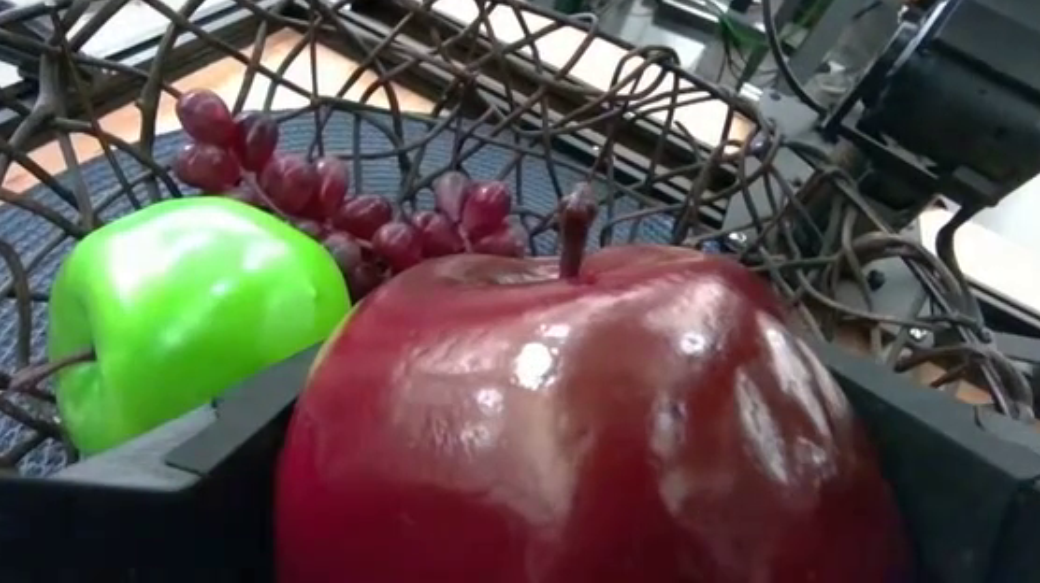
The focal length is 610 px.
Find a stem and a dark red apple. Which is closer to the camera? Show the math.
Stem: at (34, 374), depth ≈ 15.6 cm
Dark red apple: at (575, 423), depth ≈ 6.0 cm
Compare the depths: 6.0 < 15.6
Closer: dark red apple
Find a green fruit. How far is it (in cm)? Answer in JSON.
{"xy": [197, 292], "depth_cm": 15.2}
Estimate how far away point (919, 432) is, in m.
0.070
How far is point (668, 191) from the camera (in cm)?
34.6
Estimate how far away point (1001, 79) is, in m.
0.249
